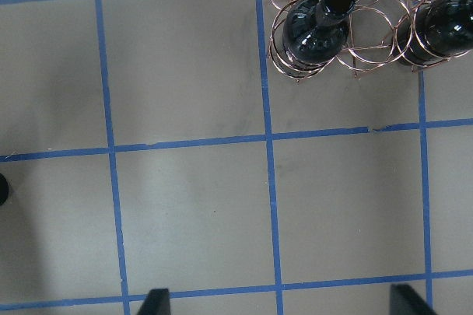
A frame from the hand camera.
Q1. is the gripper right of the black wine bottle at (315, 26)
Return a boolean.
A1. false

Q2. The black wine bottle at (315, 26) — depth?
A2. 36 cm

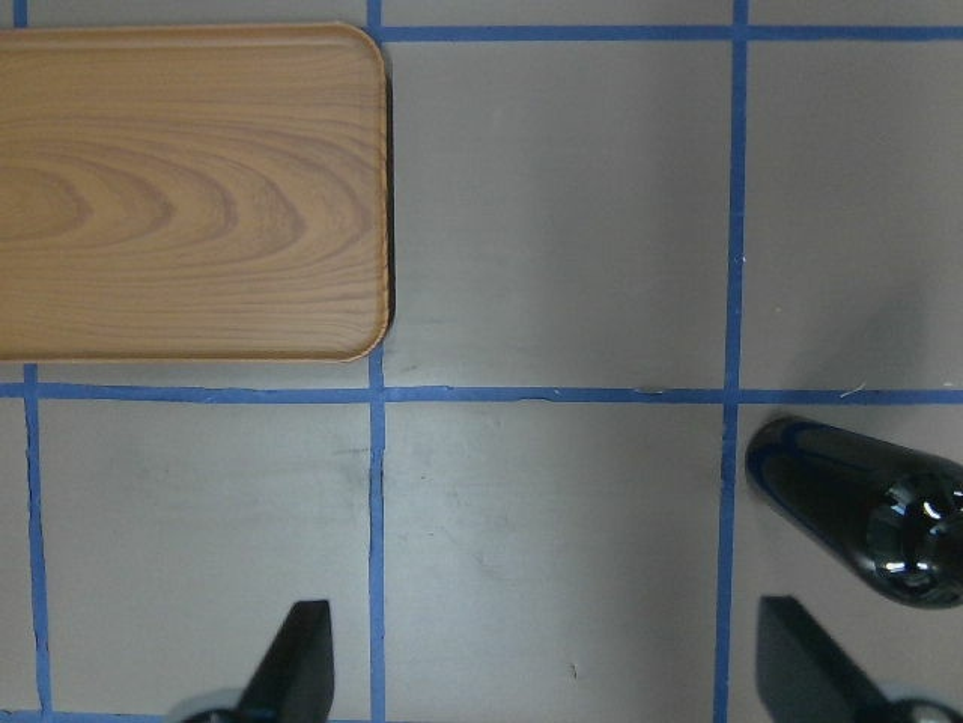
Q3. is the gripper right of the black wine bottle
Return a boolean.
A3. false

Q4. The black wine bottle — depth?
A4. 32 cm

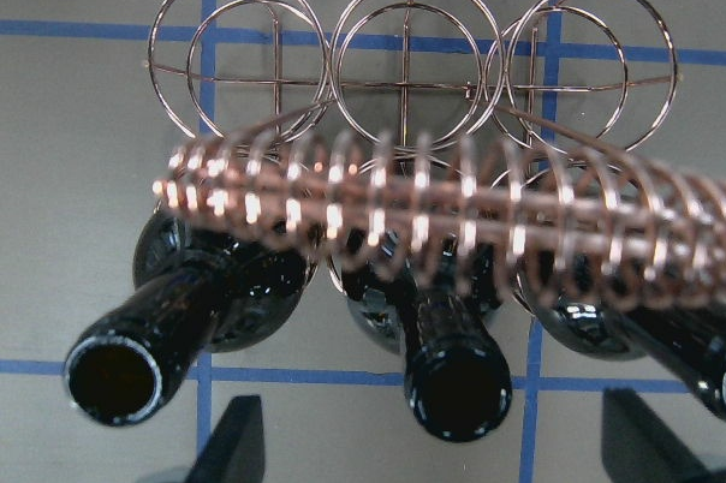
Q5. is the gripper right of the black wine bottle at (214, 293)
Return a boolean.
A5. true

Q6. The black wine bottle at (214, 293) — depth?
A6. 18 cm

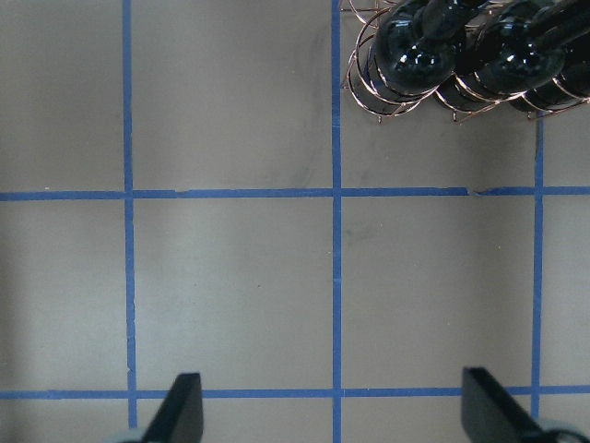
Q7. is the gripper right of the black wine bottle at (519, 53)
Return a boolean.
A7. false

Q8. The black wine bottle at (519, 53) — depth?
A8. 33 cm

